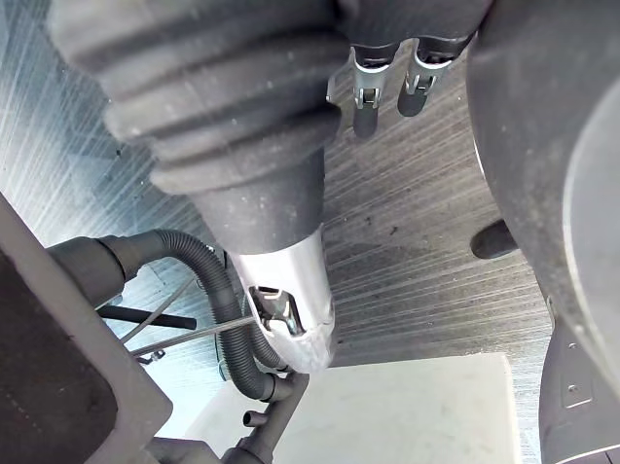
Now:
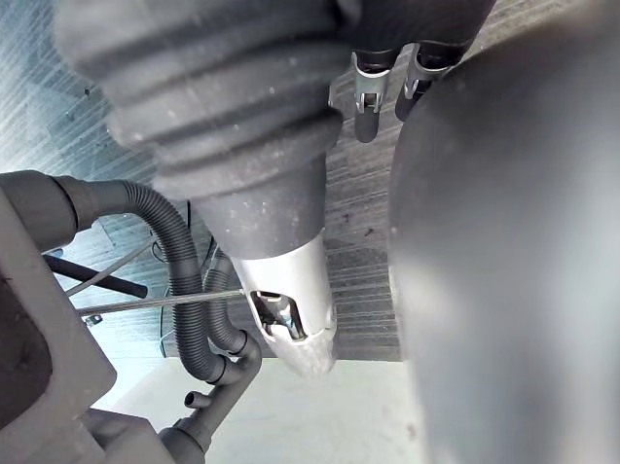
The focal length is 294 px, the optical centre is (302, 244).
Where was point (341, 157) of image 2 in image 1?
[351, 163]
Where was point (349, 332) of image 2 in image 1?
[394, 332]
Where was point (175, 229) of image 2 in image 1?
[209, 263]
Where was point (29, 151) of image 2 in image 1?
[80, 213]
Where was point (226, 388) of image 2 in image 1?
[279, 404]
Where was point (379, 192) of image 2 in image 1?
[396, 189]
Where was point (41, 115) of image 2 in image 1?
[84, 180]
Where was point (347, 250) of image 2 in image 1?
[376, 252]
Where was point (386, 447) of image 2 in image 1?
[451, 447]
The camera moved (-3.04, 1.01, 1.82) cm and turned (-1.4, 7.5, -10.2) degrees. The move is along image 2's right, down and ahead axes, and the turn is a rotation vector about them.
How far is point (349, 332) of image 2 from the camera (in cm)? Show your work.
Same point in image 1: (394, 332)
Lens distortion: small
With the camera's turn undone = (394, 332) rotated by (1.4, -7.5, 10.2) degrees = (337, 333)
Shift in x = 337 − 349 = -12 px
Pixels from centre = 337 − 302 = 35 px
Depth = (focal length × move right − pixels from centre × move ahead) / shift = (294 × (-3.04) − 35 × 1.82) / (-12) = (-893.76 − 63.7) / (-12) = -957.46 / (-12) = 79.8 cm
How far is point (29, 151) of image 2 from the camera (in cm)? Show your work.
Same point in image 1: (80, 213)
Lens distortion: small
With the camera's turn undone = (80, 213) rotated by (1.4, -7.5, 10.2) degrees = (23, 154)
Shift in x = 23 − 29 = -6 px, too small to triangulate
Estimated depth ≈ 102.3 cm
